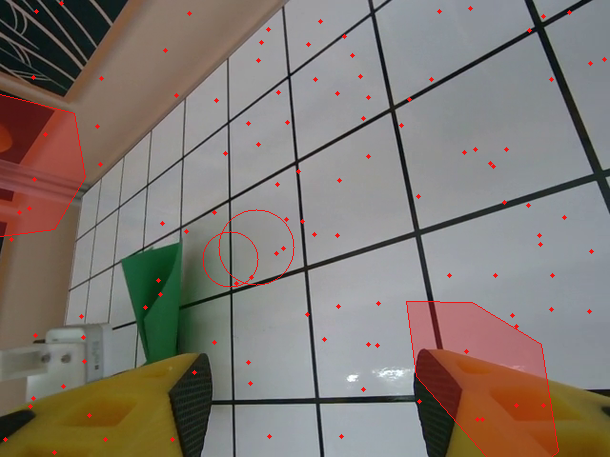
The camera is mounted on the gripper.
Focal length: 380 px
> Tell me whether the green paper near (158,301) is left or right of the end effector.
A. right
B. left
B. left
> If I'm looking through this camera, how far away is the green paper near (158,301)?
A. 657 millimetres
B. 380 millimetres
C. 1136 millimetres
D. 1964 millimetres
B. 380 millimetres
